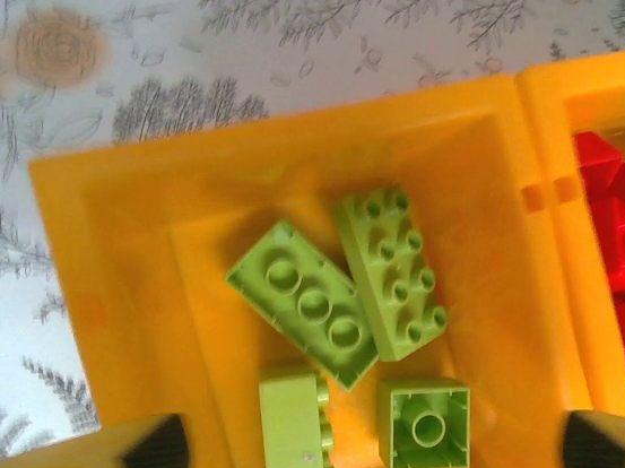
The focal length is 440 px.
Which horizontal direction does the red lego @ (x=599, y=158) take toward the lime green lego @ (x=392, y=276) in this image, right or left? left
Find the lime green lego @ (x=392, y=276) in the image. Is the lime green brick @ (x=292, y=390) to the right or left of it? left
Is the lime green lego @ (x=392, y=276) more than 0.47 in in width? yep
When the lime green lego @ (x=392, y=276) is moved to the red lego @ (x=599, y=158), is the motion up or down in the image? up
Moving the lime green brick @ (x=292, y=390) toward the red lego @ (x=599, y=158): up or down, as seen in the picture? up
